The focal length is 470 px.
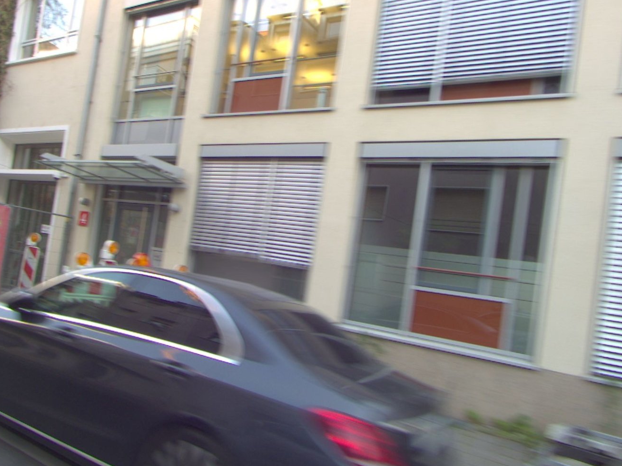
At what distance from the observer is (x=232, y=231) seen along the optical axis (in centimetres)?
808

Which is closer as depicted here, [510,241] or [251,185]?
[251,185]

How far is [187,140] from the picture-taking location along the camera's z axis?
8748 mm

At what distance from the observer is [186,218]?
8.51 m

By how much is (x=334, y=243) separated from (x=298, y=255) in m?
0.68

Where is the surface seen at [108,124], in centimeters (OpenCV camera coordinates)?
(-442, -227, 1000)

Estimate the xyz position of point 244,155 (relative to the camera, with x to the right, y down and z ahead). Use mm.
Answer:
(-1166, -1284, 8093)

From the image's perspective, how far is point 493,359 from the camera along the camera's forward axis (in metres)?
5.91

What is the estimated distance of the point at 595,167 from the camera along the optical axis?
19.0 ft

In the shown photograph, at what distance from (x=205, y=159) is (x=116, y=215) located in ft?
8.53

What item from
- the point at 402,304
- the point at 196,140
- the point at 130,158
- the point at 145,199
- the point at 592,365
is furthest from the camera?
the point at 145,199

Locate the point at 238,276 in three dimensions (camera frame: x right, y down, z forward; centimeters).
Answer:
(-127, 72, 805)

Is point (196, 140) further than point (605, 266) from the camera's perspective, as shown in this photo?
Yes

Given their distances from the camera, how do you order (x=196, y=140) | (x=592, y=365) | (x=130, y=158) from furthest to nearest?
(x=130, y=158), (x=196, y=140), (x=592, y=365)

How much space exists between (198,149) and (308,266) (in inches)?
122

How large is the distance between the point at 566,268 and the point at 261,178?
4.58m

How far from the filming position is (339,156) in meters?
7.27

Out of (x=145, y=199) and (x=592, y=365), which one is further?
(x=145, y=199)

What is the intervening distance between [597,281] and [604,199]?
919 millimetres

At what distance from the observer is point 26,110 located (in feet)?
37.6

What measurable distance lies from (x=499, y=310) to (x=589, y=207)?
154 centimetres

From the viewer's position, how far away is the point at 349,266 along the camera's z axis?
23.4ft

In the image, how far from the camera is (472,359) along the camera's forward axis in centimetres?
604
